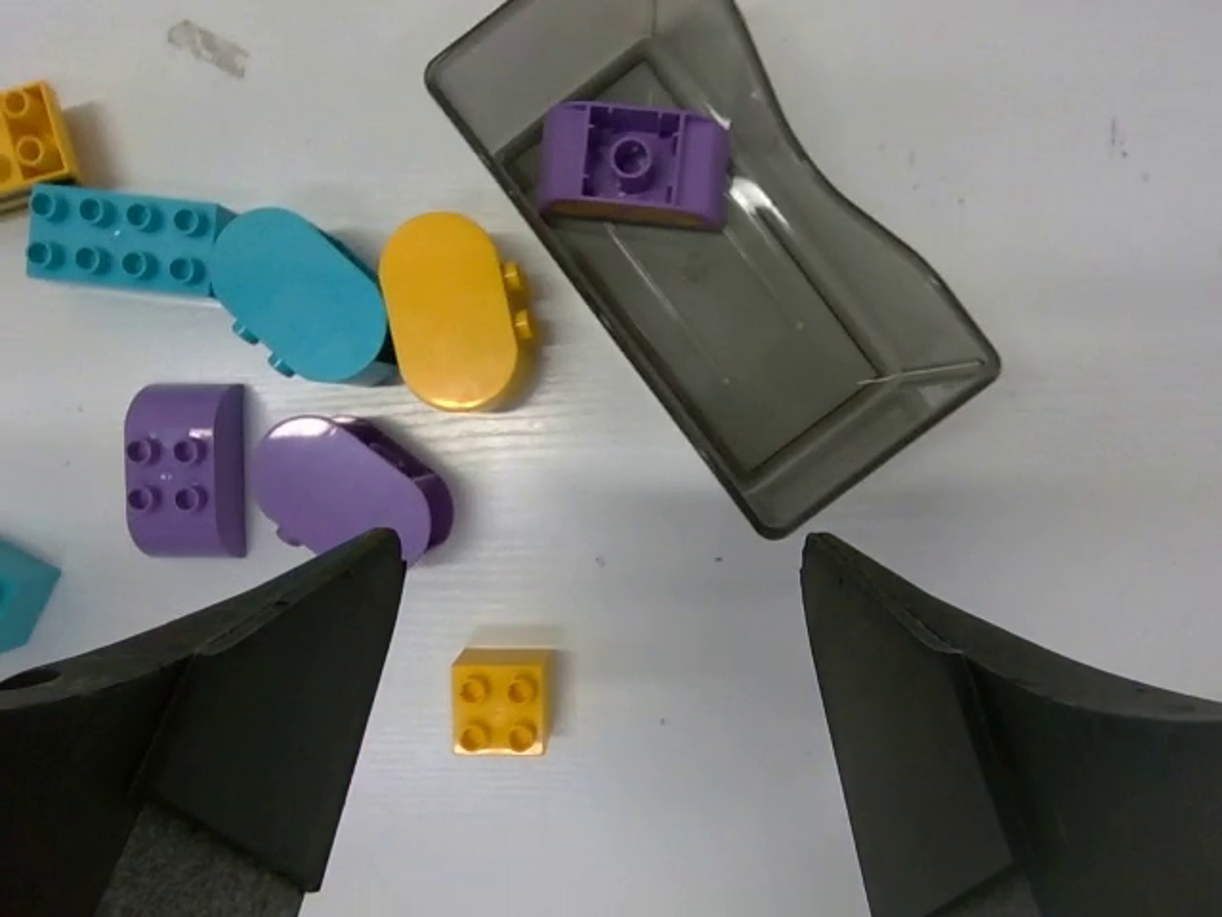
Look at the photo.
**From the camera's view, the space between the small yellow brick at (506, 702) and the purple brick at (184, 469) lies on which side of the small yellow brick at (506, 702), left or right?**
Left

**To slide the purple brick at (184, 469) until it touches the small yellow brick at (506, 702), which way, left or right, must the purple brick at (184, 469) be pushed as seen in the image?**
Right

**Would turning the camera to the right make the dark grey bin at (821, 365) drift toward the edge of the frame?**
No

